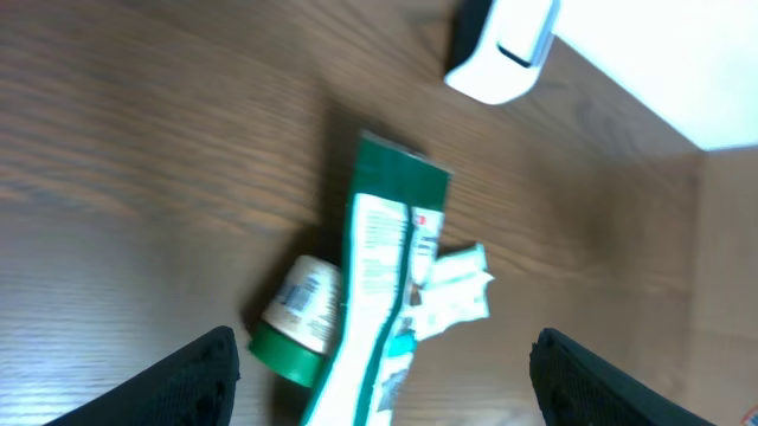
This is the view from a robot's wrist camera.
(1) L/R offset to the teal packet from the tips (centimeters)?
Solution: 1.3 centimeters right.
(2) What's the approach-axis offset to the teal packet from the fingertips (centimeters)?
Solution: Roughly 21.3 centimeters.
